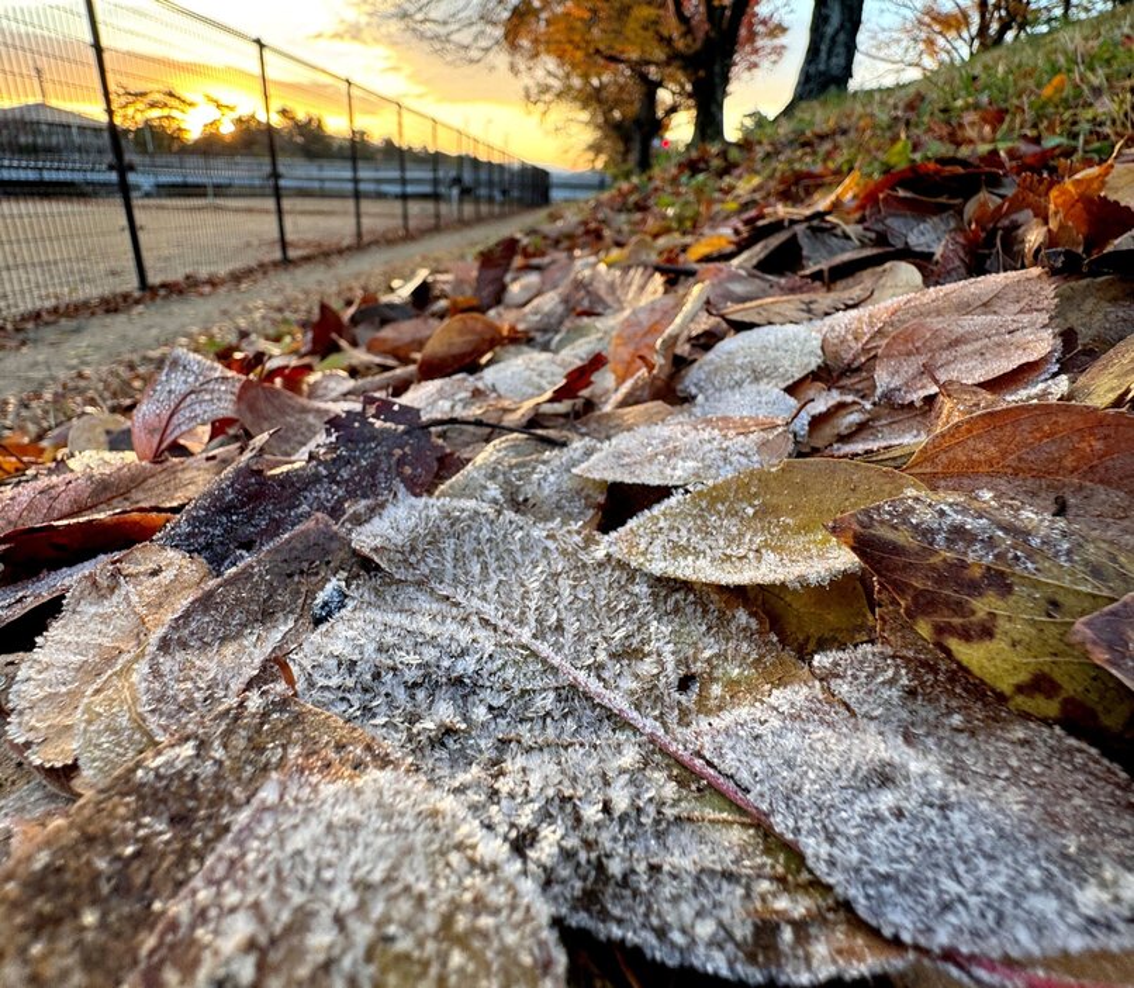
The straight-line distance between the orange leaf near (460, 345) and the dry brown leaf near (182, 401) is 6 inches.
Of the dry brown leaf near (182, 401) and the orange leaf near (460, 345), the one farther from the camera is the orange leaf.
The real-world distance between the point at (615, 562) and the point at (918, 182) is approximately 15 inches.
